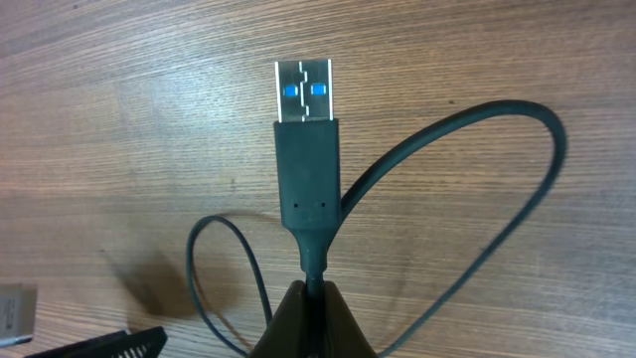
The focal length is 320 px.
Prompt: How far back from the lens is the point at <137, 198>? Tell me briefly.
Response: Its depth is about 294 mm.

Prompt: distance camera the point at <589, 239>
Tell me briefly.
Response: Close to 205 mm.

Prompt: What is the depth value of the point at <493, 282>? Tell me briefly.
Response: Roughly 225 mm from the viewpoint.

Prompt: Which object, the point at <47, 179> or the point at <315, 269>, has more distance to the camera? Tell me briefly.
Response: That would be the point at <47, 179>.

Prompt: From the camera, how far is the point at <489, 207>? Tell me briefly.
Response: Looks like 217 mm.

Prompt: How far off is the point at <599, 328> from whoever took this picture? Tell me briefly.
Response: 212 mm or so.

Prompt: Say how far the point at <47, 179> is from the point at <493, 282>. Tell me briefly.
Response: approx 413 mm

